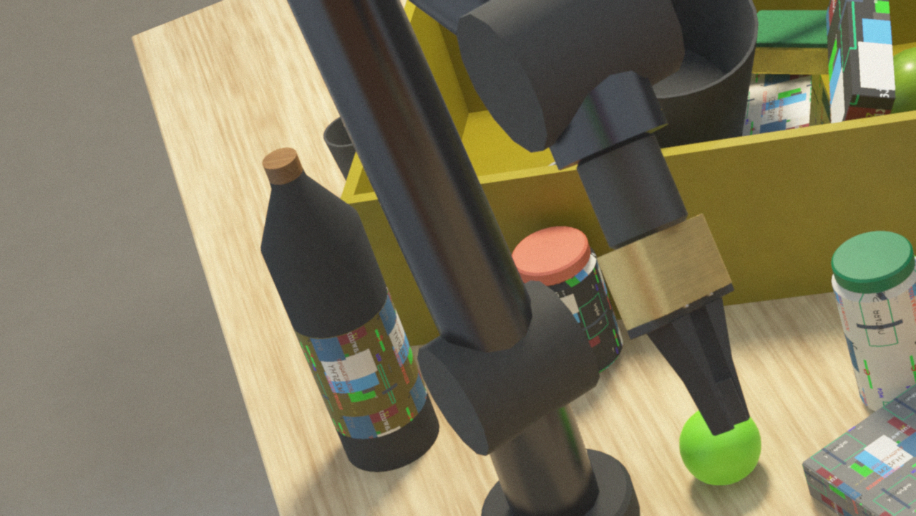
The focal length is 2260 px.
Q1. Please estimate how far the box @ 859,59 lies from the bottle @ 345,319. A rough figure will do.
A1. 0.5 m

Q2. How far from the camera would you say the bottle @ 345,319 is? A rough figure will do.
A2. 1.9 m

Q3. Depth estimate for the jar @ 878,312, please. A rough figure will do.
A3. 1.8 m

Q4. What's farther from the viewpoint: the point at 874,349 or the point at 356,157?
A4. the point at 356,157

Q5. For this image, determine the depth of the box @ 859,59. A rough figure will do.
A5. 1.9 m

